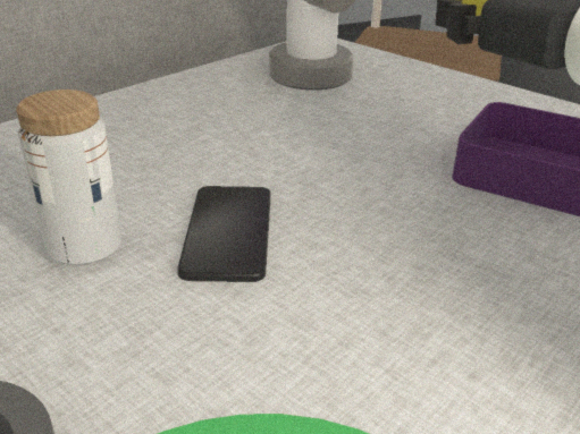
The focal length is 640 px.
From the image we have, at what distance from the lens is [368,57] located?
0.990 metres

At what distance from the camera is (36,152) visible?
0.457m

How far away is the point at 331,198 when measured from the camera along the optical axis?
0.612 meters

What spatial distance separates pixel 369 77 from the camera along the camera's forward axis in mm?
910

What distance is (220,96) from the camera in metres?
0.835

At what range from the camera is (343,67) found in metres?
0.860

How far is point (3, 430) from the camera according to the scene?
362mm

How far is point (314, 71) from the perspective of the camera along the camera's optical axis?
84.6 cm

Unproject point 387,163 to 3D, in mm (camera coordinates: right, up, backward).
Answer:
(104, 57, -679)

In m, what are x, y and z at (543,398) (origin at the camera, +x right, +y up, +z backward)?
(0.161, -0.115, -0.399)

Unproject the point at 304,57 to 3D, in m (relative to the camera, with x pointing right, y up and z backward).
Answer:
(0.020, 0.214, -0.862)

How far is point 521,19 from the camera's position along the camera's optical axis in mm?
367

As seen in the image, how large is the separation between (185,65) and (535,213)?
2.025 feet
